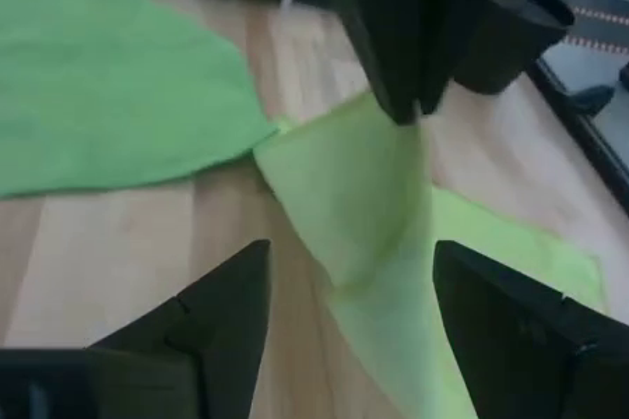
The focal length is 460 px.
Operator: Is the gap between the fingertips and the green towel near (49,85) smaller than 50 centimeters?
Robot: yes
